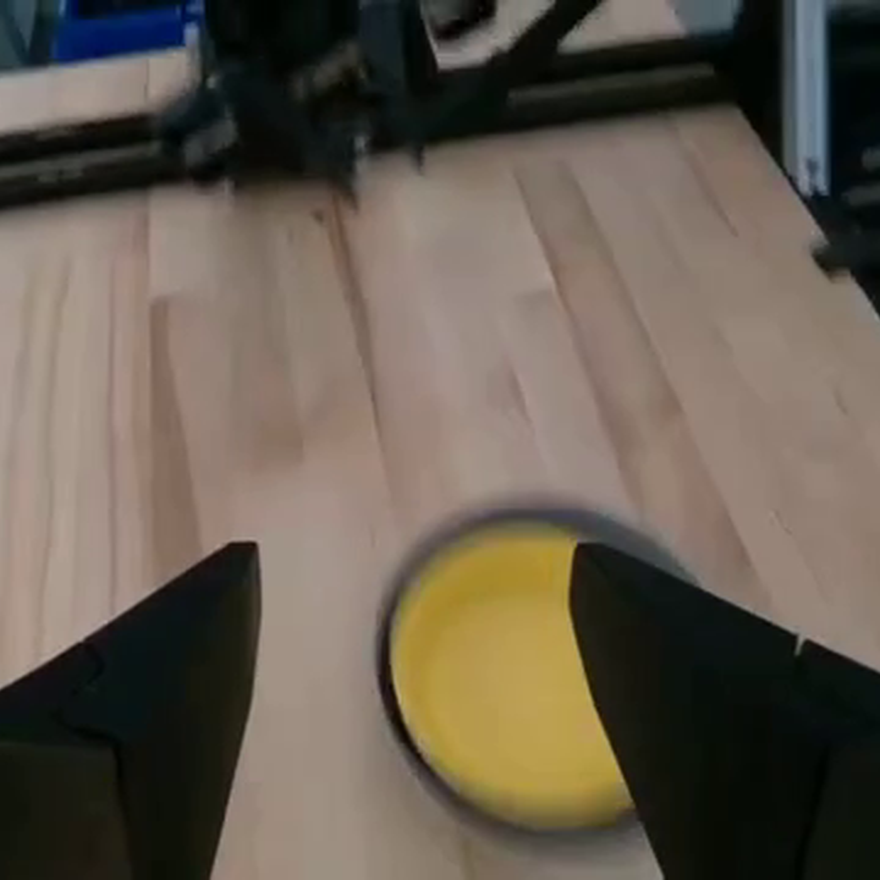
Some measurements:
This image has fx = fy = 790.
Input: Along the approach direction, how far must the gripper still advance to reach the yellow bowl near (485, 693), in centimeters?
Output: 20.2 centimeters along the approach axis.
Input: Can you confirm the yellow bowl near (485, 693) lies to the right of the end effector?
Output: yep
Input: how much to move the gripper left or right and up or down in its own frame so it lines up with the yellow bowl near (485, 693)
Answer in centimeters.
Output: Go 5.1 centimeters right and 17.1 centimeters down.
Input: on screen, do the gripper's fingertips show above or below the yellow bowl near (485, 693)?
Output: The gripper's fingertips appear above the yellow bowl near (485, 693) in the frame.
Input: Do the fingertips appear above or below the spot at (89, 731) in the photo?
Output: The fingertips appear above the spot at (89, 731) in the photo.
